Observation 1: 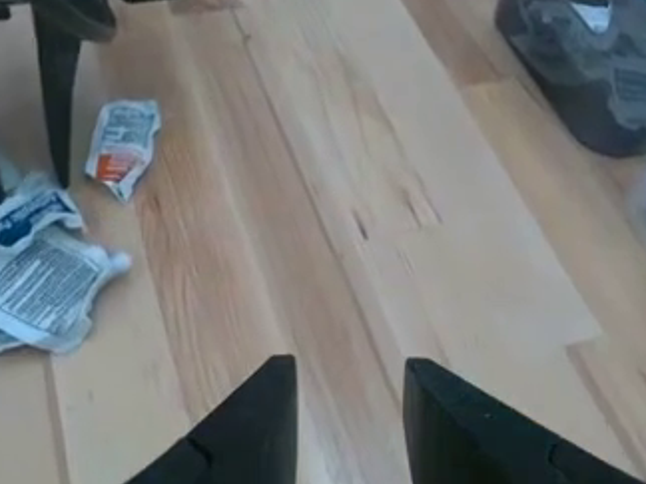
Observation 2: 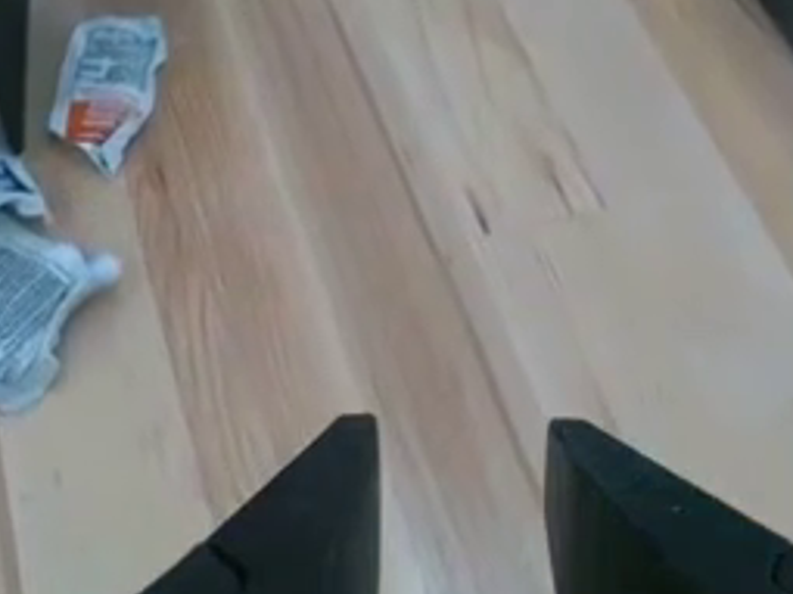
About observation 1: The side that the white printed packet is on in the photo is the left.
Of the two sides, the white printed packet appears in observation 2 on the left.
